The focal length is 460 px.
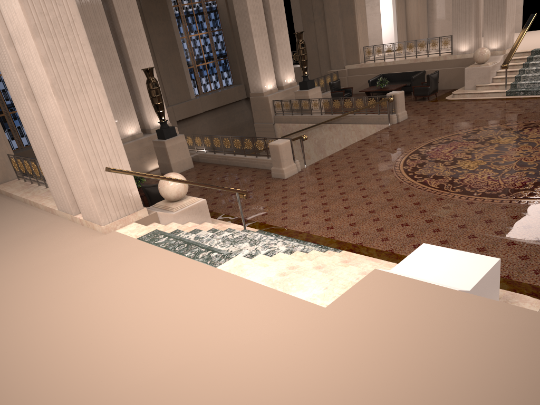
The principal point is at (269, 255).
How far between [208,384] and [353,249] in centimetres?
409

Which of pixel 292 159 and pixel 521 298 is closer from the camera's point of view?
pixel 521 298

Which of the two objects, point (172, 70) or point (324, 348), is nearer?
point (324, 348)

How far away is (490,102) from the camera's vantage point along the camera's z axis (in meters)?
13.7

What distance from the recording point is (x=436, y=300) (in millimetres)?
3847

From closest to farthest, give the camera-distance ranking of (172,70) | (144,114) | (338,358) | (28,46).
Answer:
1. (338,358)
2. (28,46)
3. (144,114)
4. (172,70)

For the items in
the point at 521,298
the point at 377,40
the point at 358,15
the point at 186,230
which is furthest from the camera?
the point at 377,40

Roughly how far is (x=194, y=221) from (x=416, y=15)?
18.7 meters

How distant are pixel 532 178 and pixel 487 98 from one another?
7.17 m

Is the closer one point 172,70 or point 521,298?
point 521,298

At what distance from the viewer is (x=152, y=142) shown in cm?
1373

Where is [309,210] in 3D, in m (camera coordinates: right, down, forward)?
(0.74, -0.86, 8.77)

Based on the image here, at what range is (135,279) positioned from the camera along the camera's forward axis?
5.26 meters

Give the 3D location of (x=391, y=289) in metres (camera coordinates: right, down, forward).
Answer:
(1.07, 0.30, 4.13)

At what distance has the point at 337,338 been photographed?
365 cm

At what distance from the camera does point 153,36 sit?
20.3 metres

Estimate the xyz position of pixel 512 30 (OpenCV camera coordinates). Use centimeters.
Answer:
(776, -722, 1488)

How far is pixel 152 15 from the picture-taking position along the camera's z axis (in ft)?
66.0

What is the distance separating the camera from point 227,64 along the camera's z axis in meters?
24.1

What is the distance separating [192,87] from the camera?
876 inches

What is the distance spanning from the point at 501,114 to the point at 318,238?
7789 mm

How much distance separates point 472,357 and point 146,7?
69.6 ft

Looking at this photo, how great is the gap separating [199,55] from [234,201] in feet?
51.6
